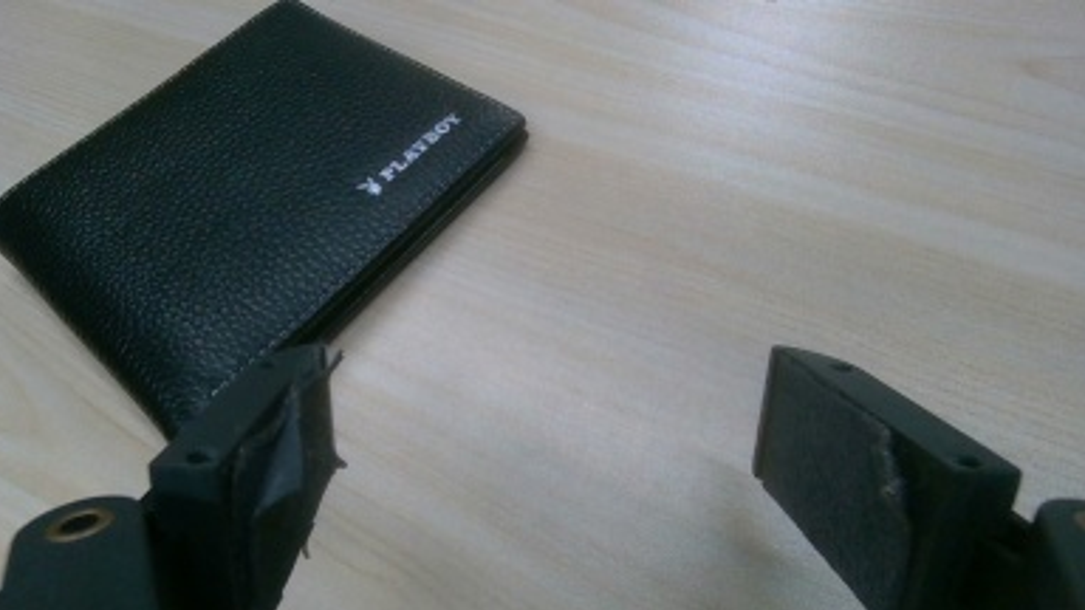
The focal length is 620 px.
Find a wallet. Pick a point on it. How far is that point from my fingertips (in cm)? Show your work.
Where the fingertips would meet: at (536, 374), depth ≈ 11.2 cm
Wallet: at (221, 221), depth ≈ 15.1 cm
Ahead = object depth - fingertip depth = 15.1 - 11.2 = 3.9 cm
Right of the fingertips ≈ -7.4 cm
Down from the fingertips ≈ -3.5 cm
Straight-line distance = √(ahead² + right² + down²) = √(3.9² + (-7.4)² + (-3.5)²) = 9.1 cm
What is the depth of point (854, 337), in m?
0.129
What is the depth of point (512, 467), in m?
0.128
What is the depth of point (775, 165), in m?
0.152
